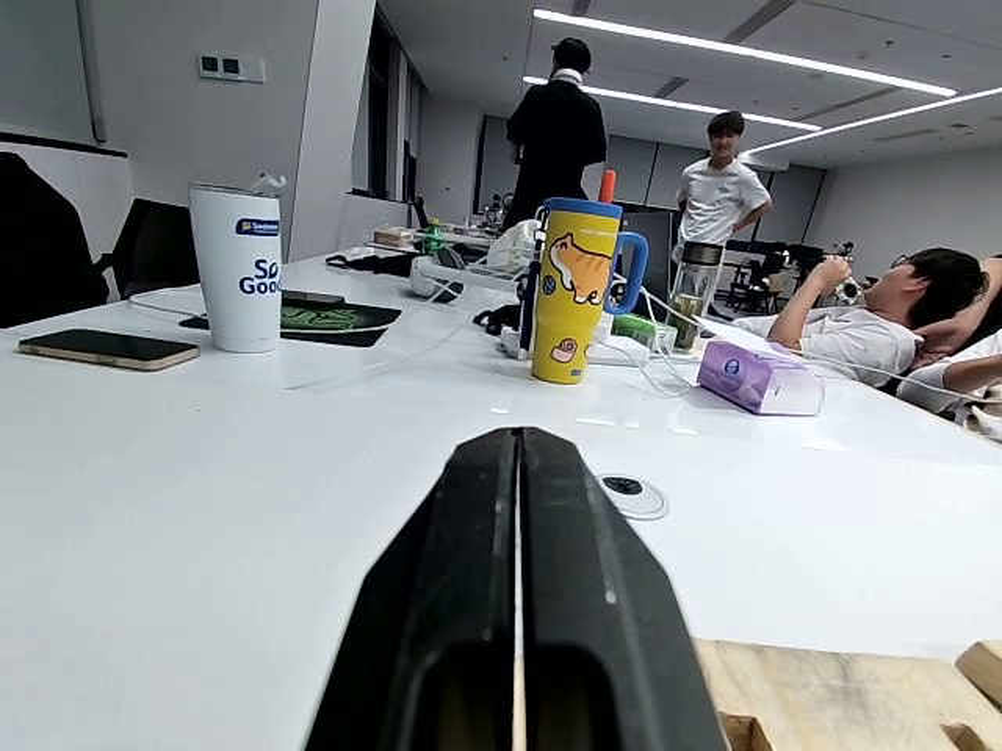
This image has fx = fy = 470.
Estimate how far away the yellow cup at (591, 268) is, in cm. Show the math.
Actual size ≈ 20.4 cm
Edge pixels: (580, 380), (599, 204)
Size in the image = √((599 − 580)² + (380 − 204)²) = 177 px
Depth = focal length × actual size / size in the image = 470 × 20.4 / 177 = 54.2 cm
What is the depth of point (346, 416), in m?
0.407
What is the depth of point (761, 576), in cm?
27.7
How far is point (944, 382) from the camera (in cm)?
98.6
